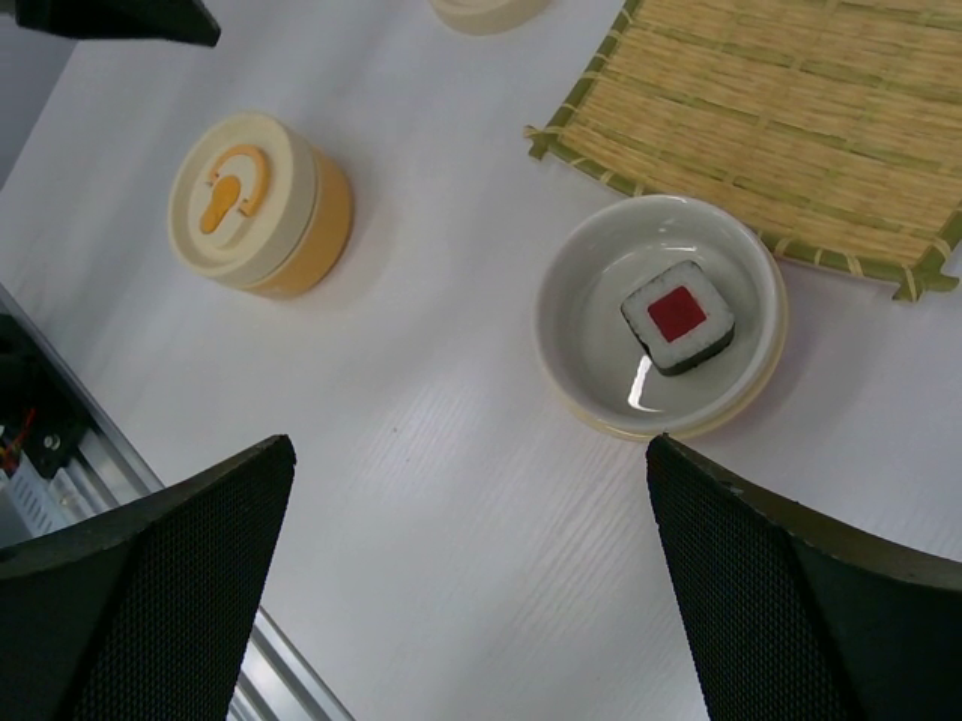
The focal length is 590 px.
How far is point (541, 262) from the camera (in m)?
0.350
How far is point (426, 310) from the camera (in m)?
0.380
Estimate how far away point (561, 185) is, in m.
0.353
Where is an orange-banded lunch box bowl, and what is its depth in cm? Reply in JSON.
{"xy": [262, 203], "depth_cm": 37.6}
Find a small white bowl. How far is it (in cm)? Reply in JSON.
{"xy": [598, 367], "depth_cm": 31.1}
